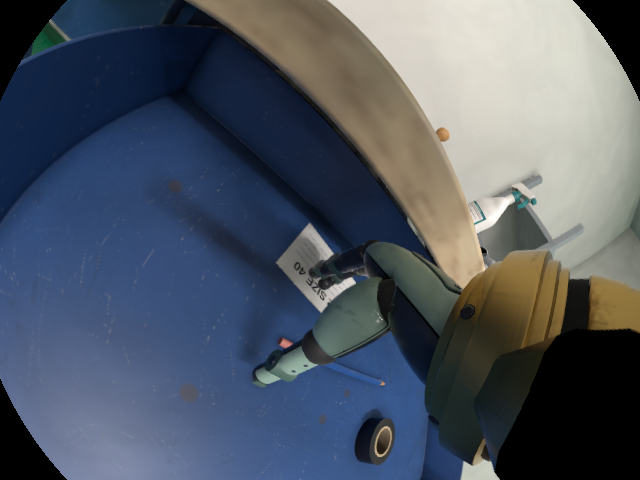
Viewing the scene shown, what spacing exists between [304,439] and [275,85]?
0.314 meters

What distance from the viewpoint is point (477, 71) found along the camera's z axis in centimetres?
39.9

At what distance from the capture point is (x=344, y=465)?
0.123 meters

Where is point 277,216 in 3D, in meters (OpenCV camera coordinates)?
(-0.042, -0.023, 0.206)

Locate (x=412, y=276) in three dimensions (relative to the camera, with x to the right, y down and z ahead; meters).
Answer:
(0.033, 0.013, 0.070)

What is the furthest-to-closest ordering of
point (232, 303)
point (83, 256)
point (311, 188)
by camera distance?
1. point (311, 188)
2. point (232, 303)
3. point (83, 256)

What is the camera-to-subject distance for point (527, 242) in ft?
2.173

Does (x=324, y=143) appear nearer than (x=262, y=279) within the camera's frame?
No

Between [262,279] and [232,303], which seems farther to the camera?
[262,279]

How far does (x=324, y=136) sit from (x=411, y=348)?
0.643ft

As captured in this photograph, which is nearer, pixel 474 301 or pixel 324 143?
pixel 474 301

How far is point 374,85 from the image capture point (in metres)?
0.069

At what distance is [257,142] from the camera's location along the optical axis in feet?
0.675

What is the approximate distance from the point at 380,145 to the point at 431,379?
0.093m

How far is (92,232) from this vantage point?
7.3 centimetres

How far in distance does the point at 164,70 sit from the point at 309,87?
0.516ft

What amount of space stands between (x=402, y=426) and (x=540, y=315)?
0.343m

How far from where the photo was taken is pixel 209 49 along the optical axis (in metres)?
0.127

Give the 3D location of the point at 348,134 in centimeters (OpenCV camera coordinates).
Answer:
(1.3, -4.8, 8.8)

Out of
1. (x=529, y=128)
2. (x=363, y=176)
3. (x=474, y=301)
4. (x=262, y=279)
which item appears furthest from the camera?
(x=529, y=128)

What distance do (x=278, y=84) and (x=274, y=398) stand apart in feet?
0.872

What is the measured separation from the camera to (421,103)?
55.1cm

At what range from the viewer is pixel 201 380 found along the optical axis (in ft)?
0.308
